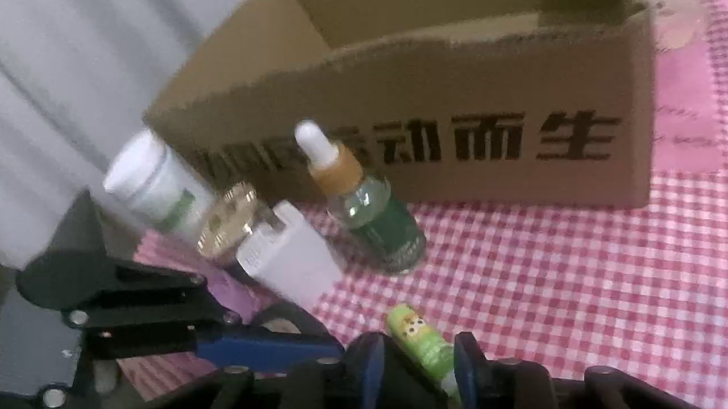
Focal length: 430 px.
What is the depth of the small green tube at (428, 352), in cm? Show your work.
True size ~ 1.6 cm
Edge pixels: (417, 363), (443, 338)
Size in pixels = sqrt((443 - 417)**2 + (363 - 338)**2) = 36 px
Depth = focal length * true size / size in pixels = 430 * 1.6 / 36 = 19.1 cm
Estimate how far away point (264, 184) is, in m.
0.28
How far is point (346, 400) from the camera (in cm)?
8.6
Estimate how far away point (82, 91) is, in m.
0.79
